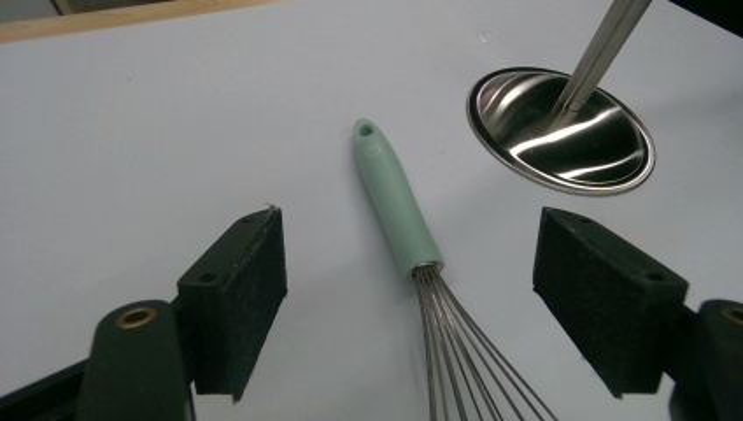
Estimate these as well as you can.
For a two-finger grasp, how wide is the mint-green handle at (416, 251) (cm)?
2.1 cm
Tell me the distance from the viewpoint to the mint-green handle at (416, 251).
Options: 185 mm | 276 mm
185 mm
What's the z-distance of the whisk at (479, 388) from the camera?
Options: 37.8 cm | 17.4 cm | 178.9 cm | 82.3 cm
17.4 cm
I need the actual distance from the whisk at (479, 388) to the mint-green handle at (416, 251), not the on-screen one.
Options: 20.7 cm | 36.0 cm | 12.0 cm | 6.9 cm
6.9 cm
